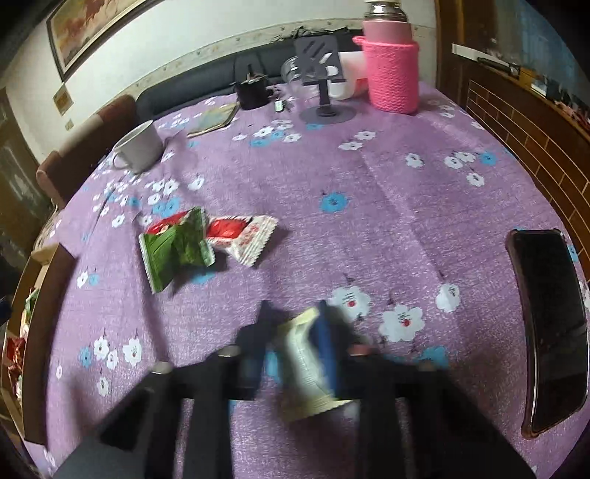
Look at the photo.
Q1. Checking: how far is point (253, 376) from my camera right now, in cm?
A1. approx. 7.3 centimetres

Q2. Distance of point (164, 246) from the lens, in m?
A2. approx. 0.143 metres

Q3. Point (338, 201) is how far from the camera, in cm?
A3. approx. 17.6 centimetres

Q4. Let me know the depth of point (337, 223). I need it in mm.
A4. approx. 164 millimetres

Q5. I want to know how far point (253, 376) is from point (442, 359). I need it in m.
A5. approx. 0.101 metres

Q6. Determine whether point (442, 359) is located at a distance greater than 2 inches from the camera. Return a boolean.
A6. true

